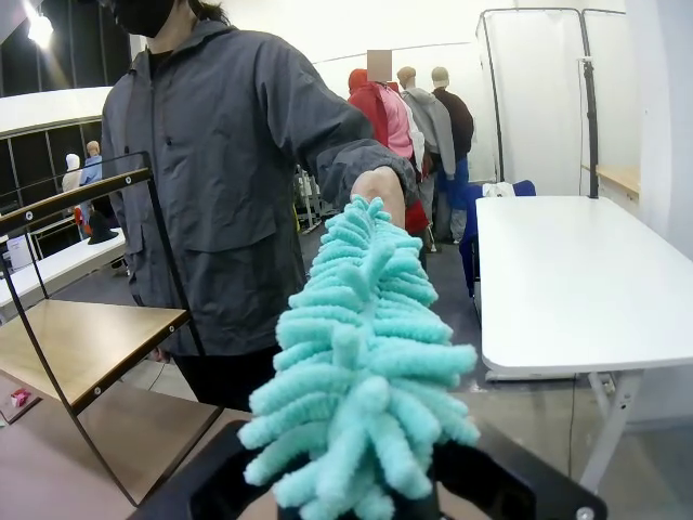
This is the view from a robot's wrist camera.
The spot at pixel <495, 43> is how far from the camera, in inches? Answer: The spot at pixel <495, 43> sits about 111.9 inches away.
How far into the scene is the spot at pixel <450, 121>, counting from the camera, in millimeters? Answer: 3017 millimeters.
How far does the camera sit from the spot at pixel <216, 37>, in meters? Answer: 0.587 meters or so.
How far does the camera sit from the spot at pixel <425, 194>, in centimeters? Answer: It's roughly 317.8 centimeters from the lens.
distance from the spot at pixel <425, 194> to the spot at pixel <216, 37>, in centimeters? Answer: My estimate is 274.9 centimeters.
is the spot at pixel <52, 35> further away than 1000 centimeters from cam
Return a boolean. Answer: False
